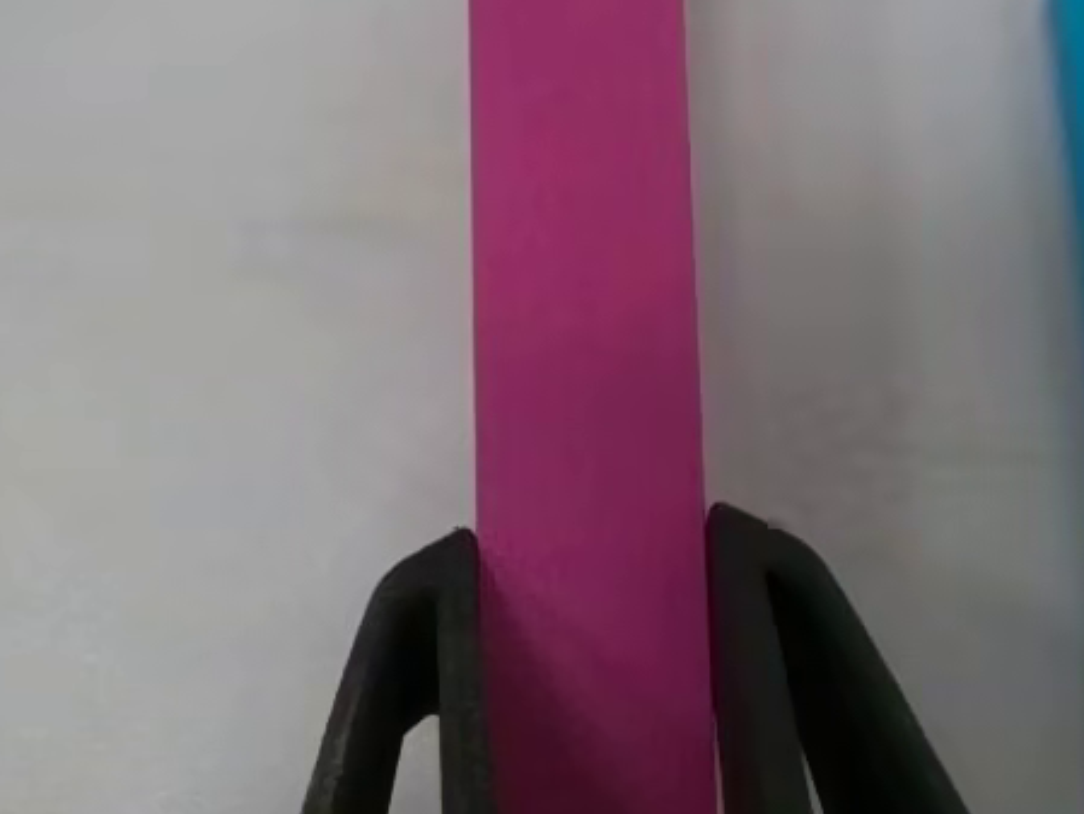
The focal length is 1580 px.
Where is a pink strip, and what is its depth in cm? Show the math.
Pixel: (583, 158)
Endpoints: (478, 455), (700, 446)
Size in pixels = √((700 - 478)² + (455 - 446)²) = 222 px
Real size ≈ 1.8 cm
Distance = focal length × real size / size in pixels = 1580 × 1.8 / 222 = 12.8 cm
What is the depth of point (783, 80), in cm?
15.6
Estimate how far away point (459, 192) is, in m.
0.157
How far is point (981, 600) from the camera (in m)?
0.143
